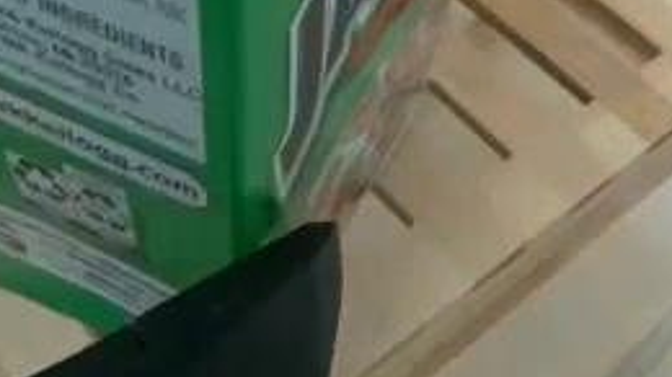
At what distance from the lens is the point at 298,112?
10.7 centimetres

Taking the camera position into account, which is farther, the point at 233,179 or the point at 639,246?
the point at 639,246

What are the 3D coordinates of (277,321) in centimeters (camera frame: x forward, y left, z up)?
(8.8, 0.5, -1.3)

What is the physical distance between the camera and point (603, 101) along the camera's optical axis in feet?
0.59

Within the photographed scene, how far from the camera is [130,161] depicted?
10.7cm

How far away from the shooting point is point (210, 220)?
0.358 ft

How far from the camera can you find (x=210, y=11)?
8.4cm

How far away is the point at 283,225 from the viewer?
0.398 feet

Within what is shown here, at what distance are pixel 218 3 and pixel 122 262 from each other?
5.4 cm

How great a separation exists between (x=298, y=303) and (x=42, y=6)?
41 millimetres

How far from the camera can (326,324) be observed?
0.10 m

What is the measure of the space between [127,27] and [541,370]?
0.28 meters

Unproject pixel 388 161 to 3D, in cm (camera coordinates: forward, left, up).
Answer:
(16.7, -1.1, 0.5)

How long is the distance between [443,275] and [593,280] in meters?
0.22

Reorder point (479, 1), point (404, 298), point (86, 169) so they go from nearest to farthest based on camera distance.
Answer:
point (86, 169) → point (404, 298) → point (479, 1)

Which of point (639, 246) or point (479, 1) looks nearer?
point (479, 1)

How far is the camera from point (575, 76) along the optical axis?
7.24 inches

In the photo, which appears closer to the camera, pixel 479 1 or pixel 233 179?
pixel 233 179

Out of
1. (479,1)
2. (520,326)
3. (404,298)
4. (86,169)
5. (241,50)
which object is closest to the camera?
(241,50)

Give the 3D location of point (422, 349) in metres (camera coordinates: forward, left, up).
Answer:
(0.155, -0.016, -0.029)

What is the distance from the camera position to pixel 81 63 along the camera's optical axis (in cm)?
9.7

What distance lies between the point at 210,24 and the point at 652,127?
126 mm

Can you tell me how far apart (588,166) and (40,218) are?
0.343ft
